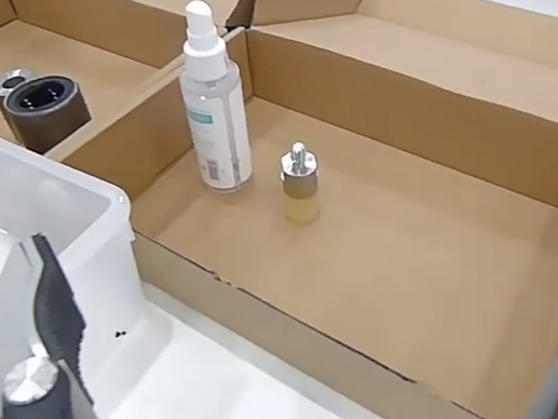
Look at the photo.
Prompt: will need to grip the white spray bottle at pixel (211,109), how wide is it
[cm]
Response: I'd estimate 3.8 cm.

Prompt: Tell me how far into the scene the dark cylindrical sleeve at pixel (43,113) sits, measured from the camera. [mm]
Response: Close to 354 mm.

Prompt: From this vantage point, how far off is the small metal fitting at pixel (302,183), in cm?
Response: Close to 34.9 cm.

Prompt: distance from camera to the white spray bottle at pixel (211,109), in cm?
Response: Estimated at 34.0 cm.

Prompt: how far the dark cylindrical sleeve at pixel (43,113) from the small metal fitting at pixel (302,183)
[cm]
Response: About 18.4 cm apart.

